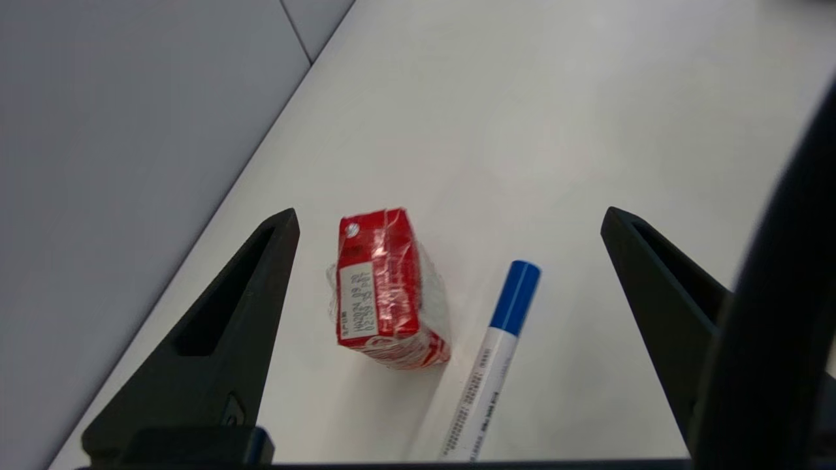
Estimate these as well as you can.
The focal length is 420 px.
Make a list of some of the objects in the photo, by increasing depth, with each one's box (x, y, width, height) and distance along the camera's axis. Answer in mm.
- red milk carton: [336, 208, 114, 161], 150 mm
- blue whiteboard marker: [440, 260, 100, 202], 194 mm

